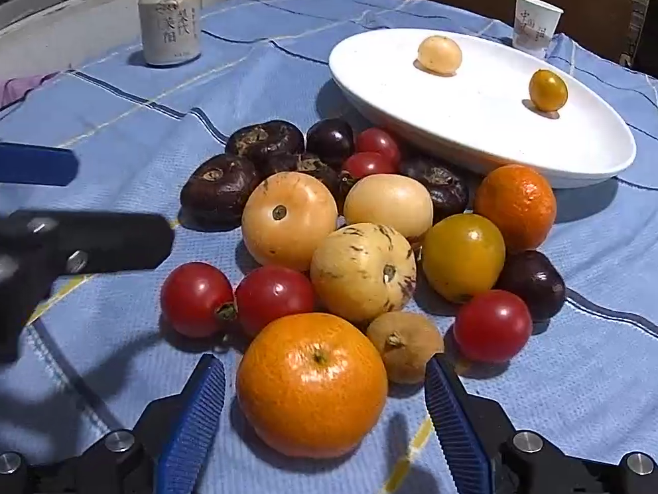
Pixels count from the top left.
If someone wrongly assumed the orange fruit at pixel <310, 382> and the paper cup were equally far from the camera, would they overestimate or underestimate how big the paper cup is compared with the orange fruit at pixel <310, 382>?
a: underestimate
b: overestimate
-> a: underestimate
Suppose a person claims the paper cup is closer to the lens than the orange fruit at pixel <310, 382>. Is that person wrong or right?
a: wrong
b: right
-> a: wrong
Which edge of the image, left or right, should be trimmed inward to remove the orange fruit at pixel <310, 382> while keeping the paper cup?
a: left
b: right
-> a: left
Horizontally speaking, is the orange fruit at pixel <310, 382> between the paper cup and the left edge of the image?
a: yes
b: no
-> a: yes
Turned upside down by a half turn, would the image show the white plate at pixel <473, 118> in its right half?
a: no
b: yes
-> a: no
